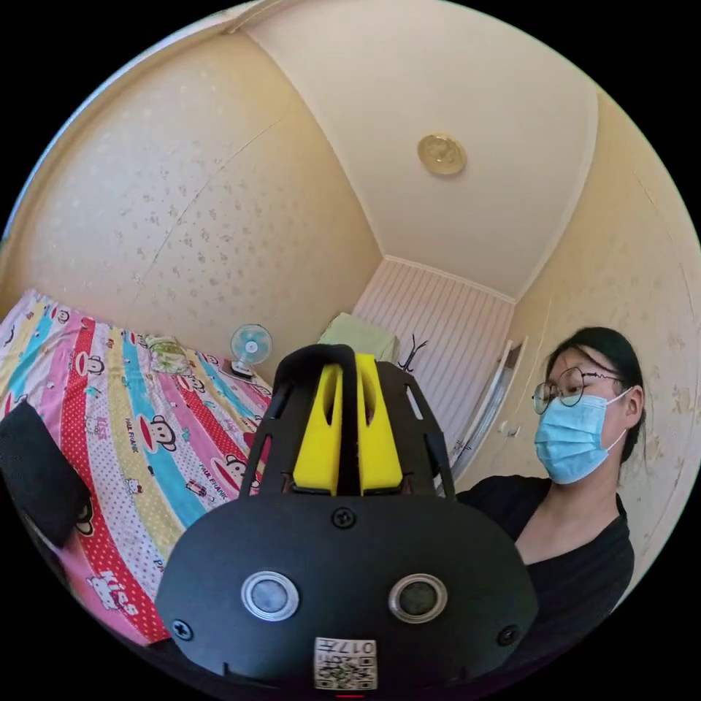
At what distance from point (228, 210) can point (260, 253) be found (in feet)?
1.631

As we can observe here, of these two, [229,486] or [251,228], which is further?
[251,228]

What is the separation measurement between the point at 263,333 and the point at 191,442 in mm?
1213

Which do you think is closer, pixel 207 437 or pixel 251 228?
pixel 207 437

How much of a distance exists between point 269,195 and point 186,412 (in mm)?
1770

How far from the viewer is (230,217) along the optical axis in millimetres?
1237

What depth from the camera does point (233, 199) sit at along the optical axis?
116.1 cm

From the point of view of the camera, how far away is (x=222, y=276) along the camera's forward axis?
146.2 cm

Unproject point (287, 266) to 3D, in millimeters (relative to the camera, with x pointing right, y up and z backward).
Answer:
(-694, 932, -1913)

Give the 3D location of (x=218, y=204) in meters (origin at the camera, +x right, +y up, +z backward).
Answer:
(-1.046, 1.168, -1.100)

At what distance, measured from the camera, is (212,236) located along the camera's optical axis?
1213 mm

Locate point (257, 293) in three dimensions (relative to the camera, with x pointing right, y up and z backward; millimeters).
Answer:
(-954, 629, -1818)

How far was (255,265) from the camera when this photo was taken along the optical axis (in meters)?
1.651

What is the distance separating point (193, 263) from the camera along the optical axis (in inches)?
47.66

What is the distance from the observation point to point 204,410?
3.278ft

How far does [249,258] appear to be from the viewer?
5.152ft

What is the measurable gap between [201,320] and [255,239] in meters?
0.845

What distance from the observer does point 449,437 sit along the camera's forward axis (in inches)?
93.79

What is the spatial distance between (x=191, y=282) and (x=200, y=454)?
132.9cm

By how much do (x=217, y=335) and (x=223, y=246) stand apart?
81.4 cm
